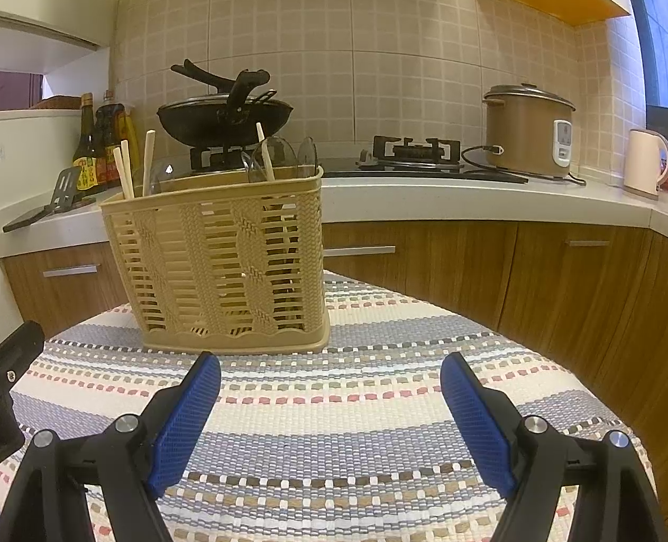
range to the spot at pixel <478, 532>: 11.9 centimeters
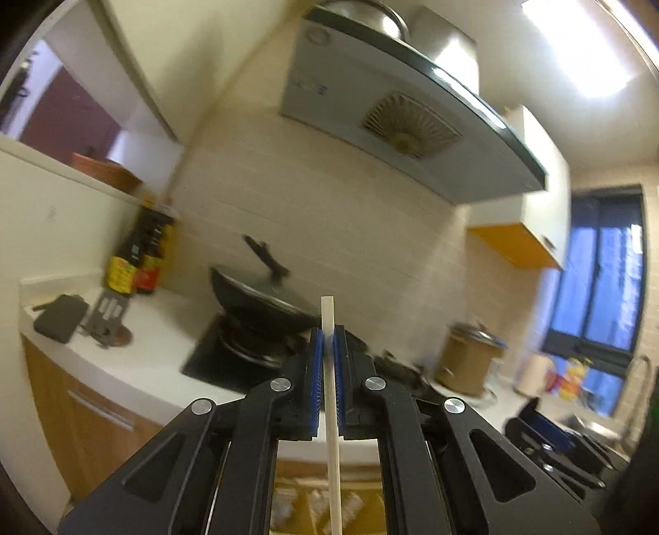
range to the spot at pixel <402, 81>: 50.4 centimeters
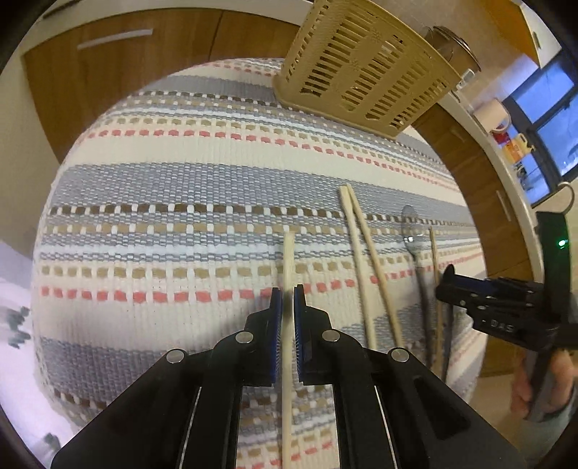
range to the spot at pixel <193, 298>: 11.6 centimeters
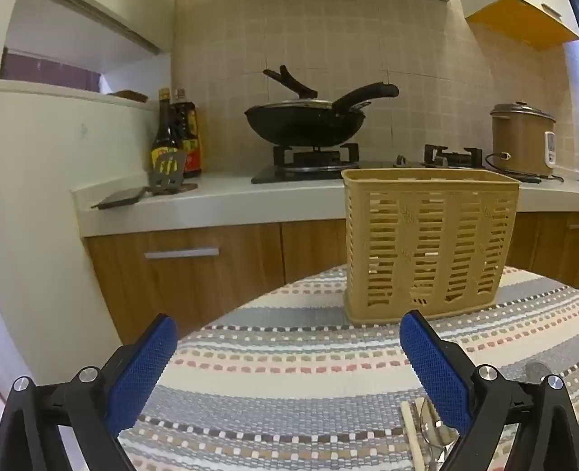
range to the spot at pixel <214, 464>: 13.3 centimeters
